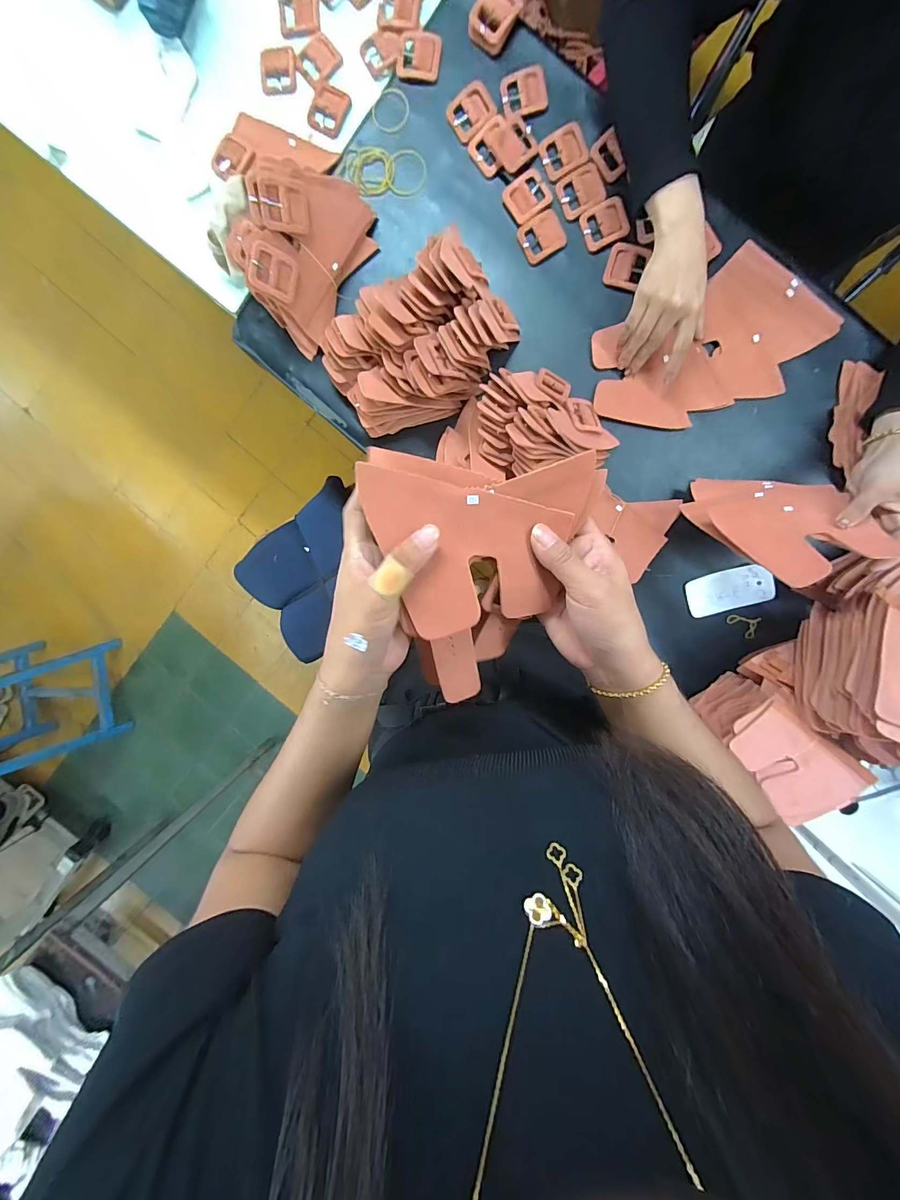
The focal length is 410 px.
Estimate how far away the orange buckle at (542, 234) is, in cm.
51.1
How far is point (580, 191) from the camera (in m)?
0.497
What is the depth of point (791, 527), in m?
0.443
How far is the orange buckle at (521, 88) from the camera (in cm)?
48.9
